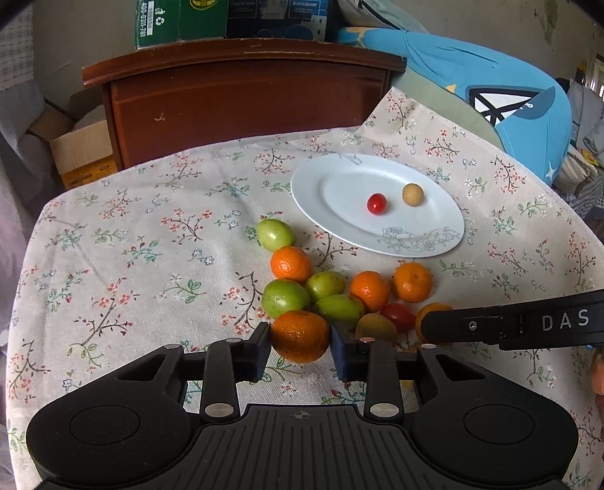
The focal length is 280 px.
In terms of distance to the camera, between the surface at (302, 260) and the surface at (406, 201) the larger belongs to the surface at (406, 201).
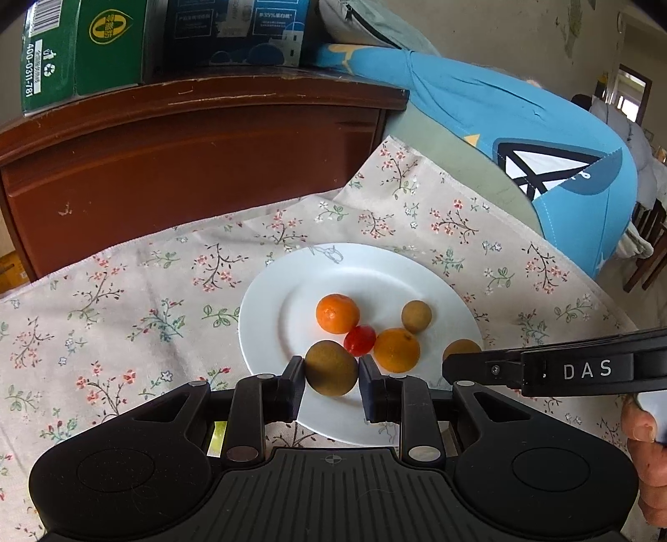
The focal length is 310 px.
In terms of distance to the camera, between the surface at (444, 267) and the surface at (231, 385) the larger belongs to the surface at (444, 267).
